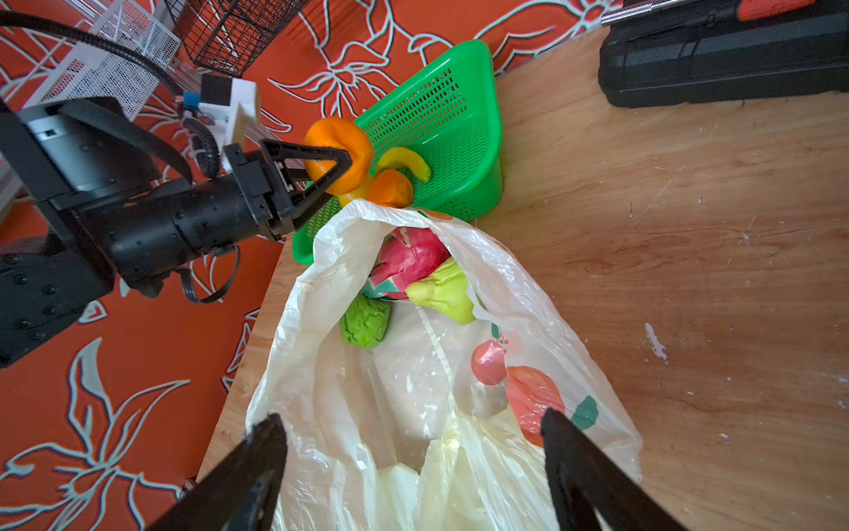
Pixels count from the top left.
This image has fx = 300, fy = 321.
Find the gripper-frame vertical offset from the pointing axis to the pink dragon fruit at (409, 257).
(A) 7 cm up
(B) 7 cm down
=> B
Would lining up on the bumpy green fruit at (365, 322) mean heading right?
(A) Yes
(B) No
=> B
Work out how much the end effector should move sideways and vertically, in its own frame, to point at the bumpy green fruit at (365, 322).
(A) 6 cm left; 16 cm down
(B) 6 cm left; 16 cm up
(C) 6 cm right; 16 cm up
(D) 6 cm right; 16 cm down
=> A
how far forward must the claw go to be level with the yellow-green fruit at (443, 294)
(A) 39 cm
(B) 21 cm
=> B
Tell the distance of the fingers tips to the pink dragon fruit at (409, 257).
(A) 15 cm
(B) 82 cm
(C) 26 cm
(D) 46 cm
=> C
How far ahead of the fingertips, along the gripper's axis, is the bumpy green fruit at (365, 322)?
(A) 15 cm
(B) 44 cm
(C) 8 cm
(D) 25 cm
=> D
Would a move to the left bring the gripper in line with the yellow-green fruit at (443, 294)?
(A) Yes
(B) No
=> B
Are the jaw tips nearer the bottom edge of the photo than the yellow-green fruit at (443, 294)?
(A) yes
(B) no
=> A
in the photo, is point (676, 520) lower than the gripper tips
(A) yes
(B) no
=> A
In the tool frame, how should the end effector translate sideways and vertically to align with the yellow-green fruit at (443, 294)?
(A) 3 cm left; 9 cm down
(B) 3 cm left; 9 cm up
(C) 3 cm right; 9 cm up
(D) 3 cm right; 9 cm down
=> D
